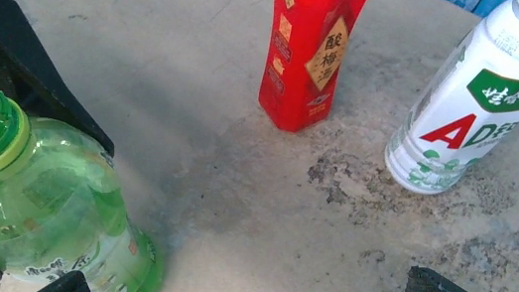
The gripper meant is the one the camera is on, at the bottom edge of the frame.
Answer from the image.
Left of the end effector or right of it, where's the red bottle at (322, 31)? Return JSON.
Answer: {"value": "right"}
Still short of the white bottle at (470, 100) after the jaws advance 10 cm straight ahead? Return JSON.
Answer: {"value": true}
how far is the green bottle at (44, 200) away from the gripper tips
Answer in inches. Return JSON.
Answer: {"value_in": 3.5}
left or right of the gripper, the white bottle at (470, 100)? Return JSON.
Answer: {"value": "right"}
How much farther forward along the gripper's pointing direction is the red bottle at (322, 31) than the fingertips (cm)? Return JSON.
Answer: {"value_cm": 21.2}
